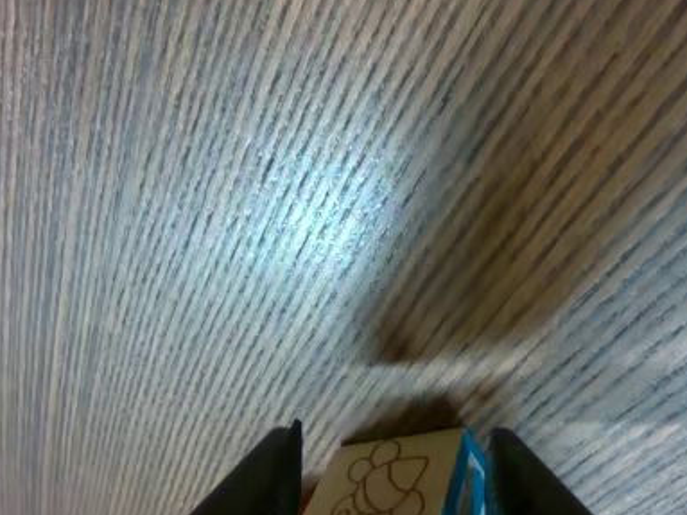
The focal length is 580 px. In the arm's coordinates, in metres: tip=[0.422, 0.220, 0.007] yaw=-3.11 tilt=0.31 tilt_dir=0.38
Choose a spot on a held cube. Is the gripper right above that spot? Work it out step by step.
Held cube: pixel (384, 490)
Where the gripper would land: (416, 387)
Gap right in the picture: about -0.002 m
Gap up in the picture: about -0.011 m
Picture right, in the arm's axes = (cos(yaw), sin(yaw)) = (cos(-3.11), sin(-3.11)) = (-1.000, -0.032)
Picture up, in the arm's axes = (-sin(yaw), cos(yaw)) = (0.032, -1.000)
Move = gap right * picture right + gap up * picture up = -0.002 * (-1.000, -0.032) + (-0.011) * (0.032, -1.000) = (0.002, 0.011) m
Goal = tip + move = (0.422, 0.220) + (0.002, 0.011) = (0.424, 0.231) m
Length of the move = sqrt(0.002^2 + 0.011^2) = 0.011 m
Lined up (within 0.02 m)? 0.011 < 0.02, so yes
